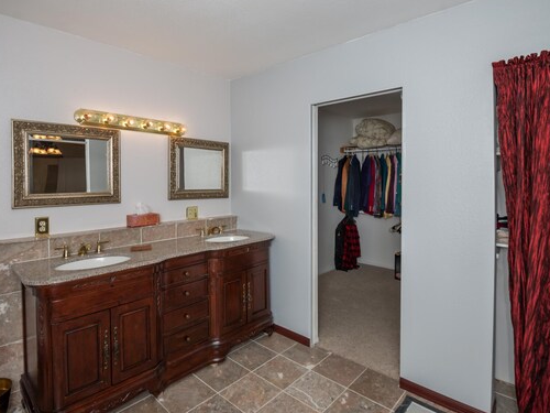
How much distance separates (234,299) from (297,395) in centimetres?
85

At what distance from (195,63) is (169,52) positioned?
0.90 ft

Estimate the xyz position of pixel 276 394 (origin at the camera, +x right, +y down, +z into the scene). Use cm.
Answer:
(1, 122, 204)

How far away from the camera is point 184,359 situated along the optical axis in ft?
7.34

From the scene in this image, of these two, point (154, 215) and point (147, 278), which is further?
point (154, 215)

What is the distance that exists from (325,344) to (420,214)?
4.60 ft

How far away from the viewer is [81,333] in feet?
5.72

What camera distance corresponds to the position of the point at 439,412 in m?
1.88

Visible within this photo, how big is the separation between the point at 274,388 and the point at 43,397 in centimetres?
131

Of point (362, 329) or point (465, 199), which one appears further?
point (362, 329)

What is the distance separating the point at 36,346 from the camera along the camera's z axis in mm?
1693

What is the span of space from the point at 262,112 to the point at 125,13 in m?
1.31

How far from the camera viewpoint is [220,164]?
3179 millimetres

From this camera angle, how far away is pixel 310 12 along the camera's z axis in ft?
6.36

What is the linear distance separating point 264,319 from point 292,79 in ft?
6.88

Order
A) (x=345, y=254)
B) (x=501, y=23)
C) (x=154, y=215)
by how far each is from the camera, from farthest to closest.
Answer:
1. (x=345, y=254)
2. (x=154, y=215)
3. (x=501, y=23)

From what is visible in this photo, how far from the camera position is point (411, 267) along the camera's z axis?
2.07 meters

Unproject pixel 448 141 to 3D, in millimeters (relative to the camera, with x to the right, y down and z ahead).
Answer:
(1036, -387, 1888)

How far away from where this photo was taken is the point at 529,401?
1.61 metres

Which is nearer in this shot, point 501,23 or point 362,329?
point 501,23

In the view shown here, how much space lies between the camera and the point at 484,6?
176 cm

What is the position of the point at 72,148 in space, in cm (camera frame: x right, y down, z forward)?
(-143, -41, 223)

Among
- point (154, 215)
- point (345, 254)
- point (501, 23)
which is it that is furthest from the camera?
point (345, 254)
